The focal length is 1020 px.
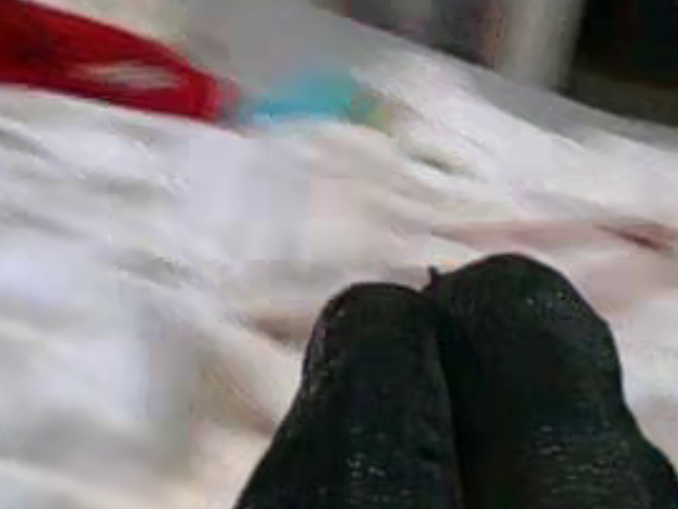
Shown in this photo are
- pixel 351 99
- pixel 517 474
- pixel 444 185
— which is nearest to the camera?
pixel 517 474

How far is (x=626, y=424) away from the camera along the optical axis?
0.245 ft

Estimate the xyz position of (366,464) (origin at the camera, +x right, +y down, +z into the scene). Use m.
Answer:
(0.002, 0.014, 0.067)

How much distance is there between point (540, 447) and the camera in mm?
68

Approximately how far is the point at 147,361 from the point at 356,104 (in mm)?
337

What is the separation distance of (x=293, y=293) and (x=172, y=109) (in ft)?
0.78

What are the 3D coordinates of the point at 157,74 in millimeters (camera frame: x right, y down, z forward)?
(-106, -105, 588)

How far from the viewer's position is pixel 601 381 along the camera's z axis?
78 mm

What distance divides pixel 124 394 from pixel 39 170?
0.390ft

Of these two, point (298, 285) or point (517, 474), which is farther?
point (298, 285)

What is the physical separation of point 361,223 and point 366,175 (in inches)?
2.51

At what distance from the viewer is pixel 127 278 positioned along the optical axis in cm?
35.0

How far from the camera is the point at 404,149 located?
570 mm

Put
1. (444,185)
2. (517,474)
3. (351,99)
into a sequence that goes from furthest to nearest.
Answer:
(351,99) → (444,185) → (517,474)

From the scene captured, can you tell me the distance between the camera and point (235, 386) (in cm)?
33.3

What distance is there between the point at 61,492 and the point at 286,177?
0.489 feet

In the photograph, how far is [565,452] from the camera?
0.07 m

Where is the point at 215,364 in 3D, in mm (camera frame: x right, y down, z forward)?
(-39, 34, 322)

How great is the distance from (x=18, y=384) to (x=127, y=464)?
0.04 metres

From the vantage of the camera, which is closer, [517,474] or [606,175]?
[517,474]

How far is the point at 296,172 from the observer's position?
39.6 centimetres

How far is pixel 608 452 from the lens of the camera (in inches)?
2.66

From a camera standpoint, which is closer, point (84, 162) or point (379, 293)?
point (379, 293)
